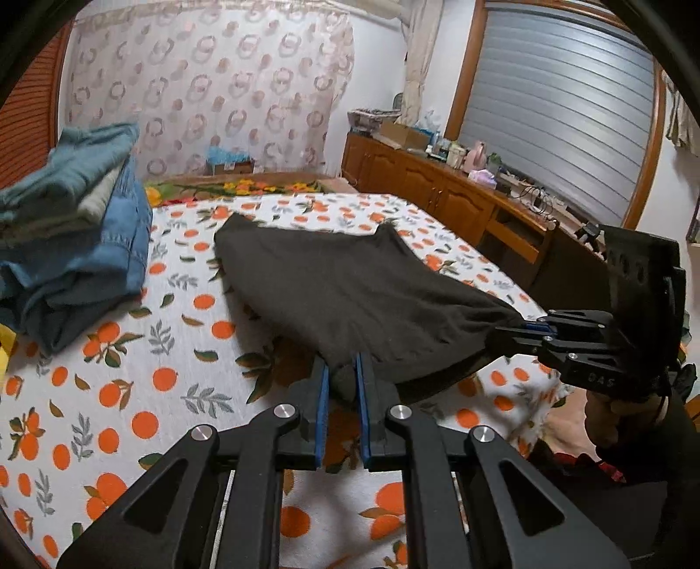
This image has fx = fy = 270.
Question: Determine the distance from the spot at <352, 137> to the spot at <161, 118>. [metres] No need to be exact.
Answer: ~1.5 meters

Question: Looking at this photo, what's the depth of the spot at <425, 400>? [metres] No need to be exact.
Answer: It's about 0.2 meters away.

Question: Depth of the spot at <161, 118> from the viewer? [metres] No need to be exact.
Answer: It's roughly 1.2 meters from the lens.

Question: Given the spot at <467, 115> and the spot at <504, 361>, return the one farther from the camera.
Answer: The farther one is the spot at <467, 115>.

Question: The spot at <304, 212> is how far from the camera? [metres] No need to be exact.
Answer: 0.4 meters from the camera.

Question: From the camera, how far is the spot at <352, 137>? [metres] No need to be exact.
Answer: 2.0 meters or so.

Question: How far from the spot at <304, 212> is the spot at <504, 361>? [metres] No need to be exact.
Answer: It's about 0.3 meters.

